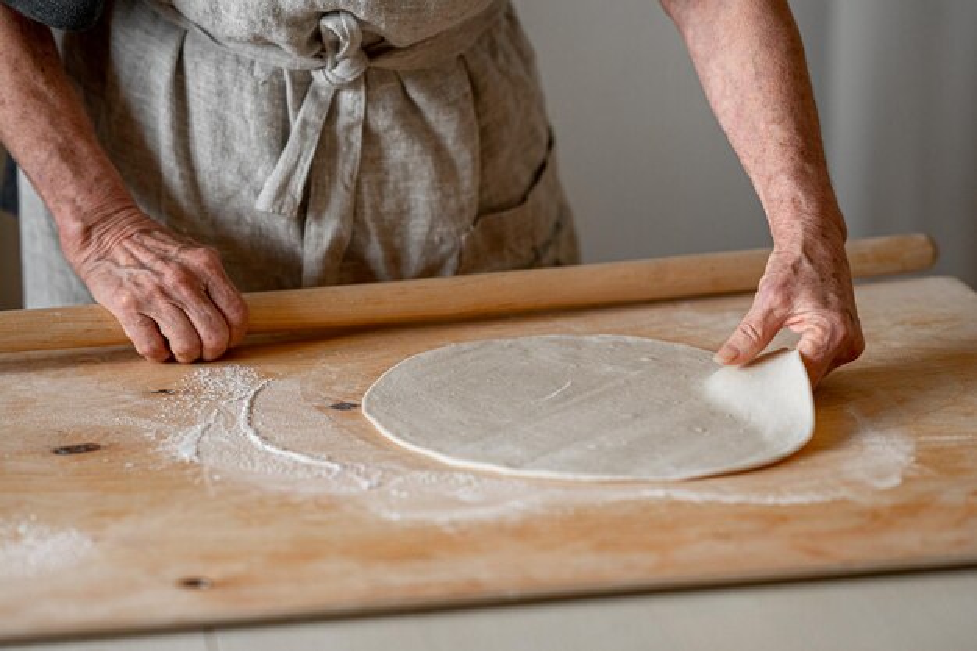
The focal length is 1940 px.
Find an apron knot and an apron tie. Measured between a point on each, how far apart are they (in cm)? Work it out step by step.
Apron knot: pixel (342, 49), depth ≈ 149.9 cm
Apron tie: pixel (316, 111), depth ≈ 154.8 cm
Difference across the image ≈ 5.0 cm
Depth difference = 154.8 − 149.9 = 4.9 cm
Distance = √(difference across the image² + depth difference²) = √(5.0² + 4.9²) = 7.0 cm
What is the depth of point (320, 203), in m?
1.58
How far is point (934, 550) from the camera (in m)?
1.20
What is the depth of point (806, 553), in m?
1.19
